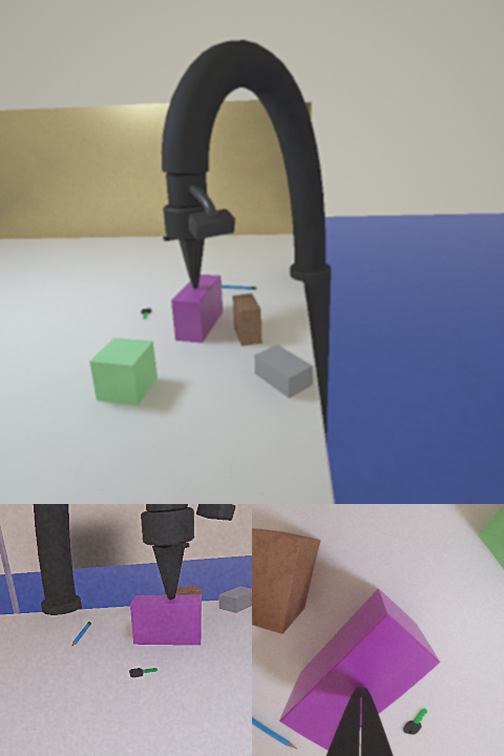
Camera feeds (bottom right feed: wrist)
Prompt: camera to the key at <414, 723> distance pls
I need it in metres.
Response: Approximately 0.241m

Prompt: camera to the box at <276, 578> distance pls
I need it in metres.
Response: Approximately 0.119m

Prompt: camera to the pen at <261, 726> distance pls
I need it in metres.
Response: Approximately 0.231m

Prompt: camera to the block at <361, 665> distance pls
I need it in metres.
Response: Approximately 0.130m

